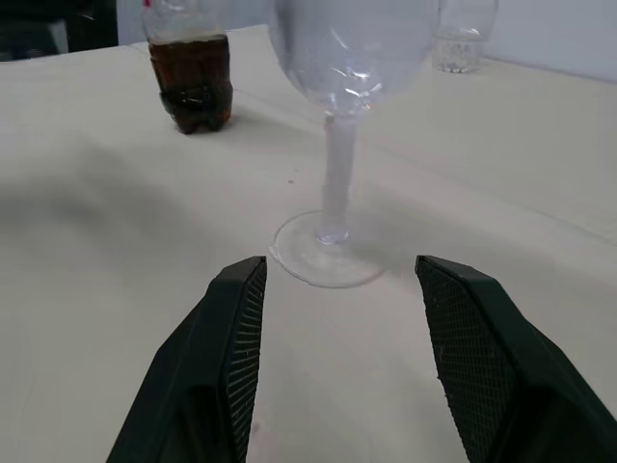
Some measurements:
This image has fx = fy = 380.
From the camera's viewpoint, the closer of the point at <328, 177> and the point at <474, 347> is the point at <474, 347>.
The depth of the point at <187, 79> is 33.4 cm.
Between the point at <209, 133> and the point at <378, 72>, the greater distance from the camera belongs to the point at <209, 133>.
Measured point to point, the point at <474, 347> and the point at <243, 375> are 4.2 cm apart.
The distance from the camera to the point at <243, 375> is 6.8 cm.
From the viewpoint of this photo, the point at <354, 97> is 16.6 cm away.
